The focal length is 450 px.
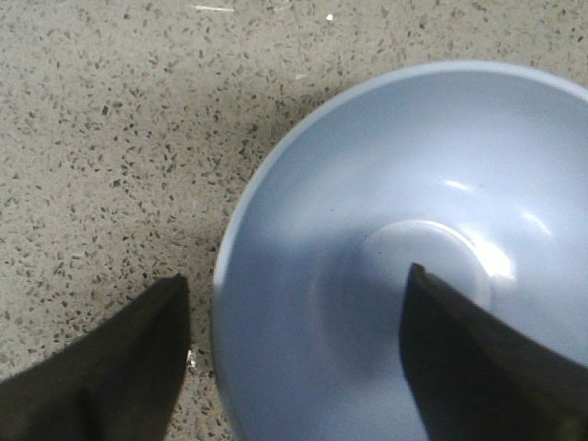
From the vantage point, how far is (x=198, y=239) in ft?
0.558

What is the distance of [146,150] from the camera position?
0.173 m

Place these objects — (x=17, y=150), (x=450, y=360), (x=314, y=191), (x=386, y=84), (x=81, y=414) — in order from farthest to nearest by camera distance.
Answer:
(x=17, y=150)
(x=314, y=191)
(x=386, y=84)
(x=450, y=360)
(x=81, y=414)

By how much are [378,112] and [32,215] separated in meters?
0.132

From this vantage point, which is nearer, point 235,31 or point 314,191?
point 314,191

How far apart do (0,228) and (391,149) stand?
145mm

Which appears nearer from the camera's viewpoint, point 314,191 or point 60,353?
point 60,353

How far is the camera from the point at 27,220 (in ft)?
0.555

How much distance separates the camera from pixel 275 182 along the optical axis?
12.3cm

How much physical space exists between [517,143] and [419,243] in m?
0.047

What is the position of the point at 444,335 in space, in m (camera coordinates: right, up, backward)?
(0.032, -0.029, -0.096)

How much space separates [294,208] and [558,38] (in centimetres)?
13.1

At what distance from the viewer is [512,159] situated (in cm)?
14.7

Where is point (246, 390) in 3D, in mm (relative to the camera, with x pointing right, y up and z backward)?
(-13, -51, -120)

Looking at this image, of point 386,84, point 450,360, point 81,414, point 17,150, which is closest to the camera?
point 81,414

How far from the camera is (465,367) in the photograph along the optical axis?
3.45 inches

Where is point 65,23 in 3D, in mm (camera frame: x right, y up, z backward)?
(-89, 69, -177)

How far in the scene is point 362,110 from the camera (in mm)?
125

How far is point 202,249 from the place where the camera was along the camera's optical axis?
0.557 ft

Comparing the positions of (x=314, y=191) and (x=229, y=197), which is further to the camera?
(x=229, y=197)

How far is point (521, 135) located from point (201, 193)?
4.38 inches

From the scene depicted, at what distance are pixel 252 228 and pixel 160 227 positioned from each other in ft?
0.200

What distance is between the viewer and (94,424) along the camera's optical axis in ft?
0.231
